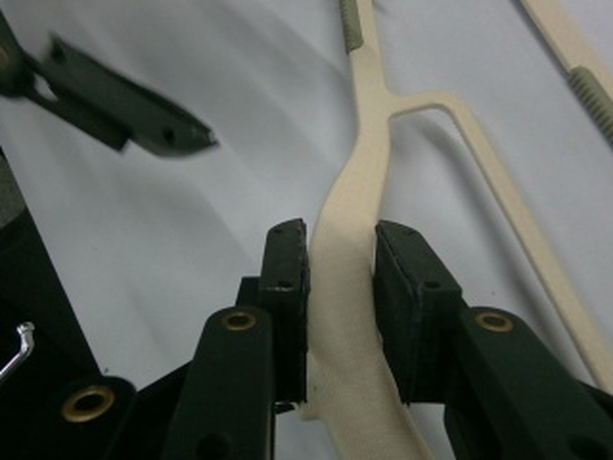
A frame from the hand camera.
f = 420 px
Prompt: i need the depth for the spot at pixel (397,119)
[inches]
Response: 5.7 in

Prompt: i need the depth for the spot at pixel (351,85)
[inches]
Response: 6.1 in

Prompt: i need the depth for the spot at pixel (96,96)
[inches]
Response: 3.4 in

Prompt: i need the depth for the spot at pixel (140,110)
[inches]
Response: 3.5 in

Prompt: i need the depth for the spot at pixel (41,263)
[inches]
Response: 10.7 in

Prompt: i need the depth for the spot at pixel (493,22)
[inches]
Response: 6.2 in

